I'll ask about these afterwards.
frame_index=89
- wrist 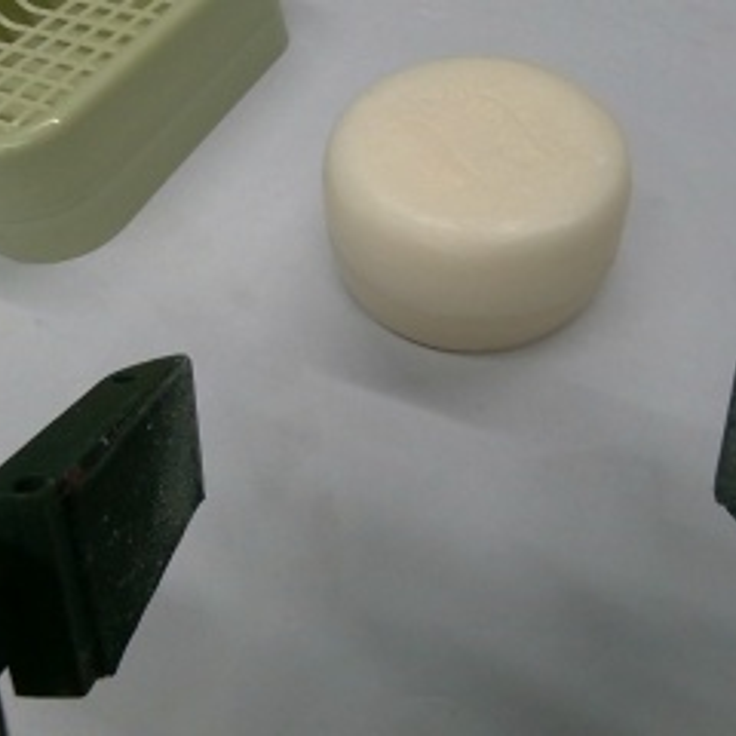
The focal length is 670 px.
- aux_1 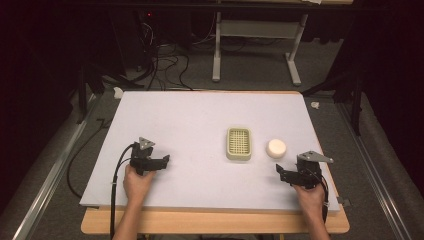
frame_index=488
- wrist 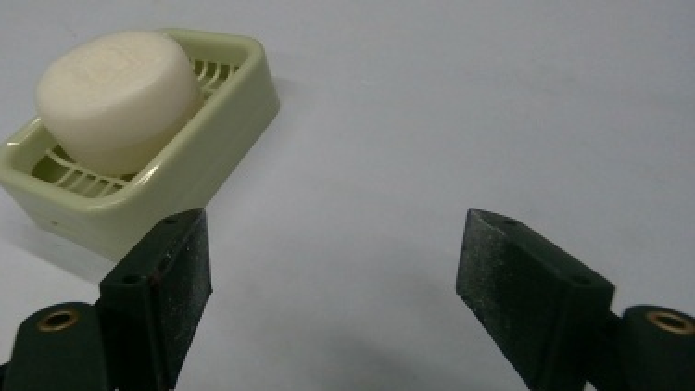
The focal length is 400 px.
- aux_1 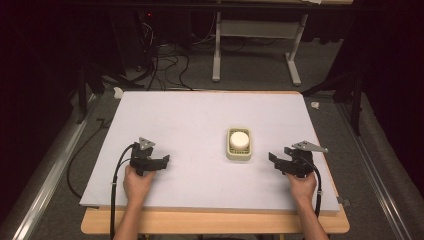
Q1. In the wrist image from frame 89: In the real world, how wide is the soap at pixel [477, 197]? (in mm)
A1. About 60 mm.

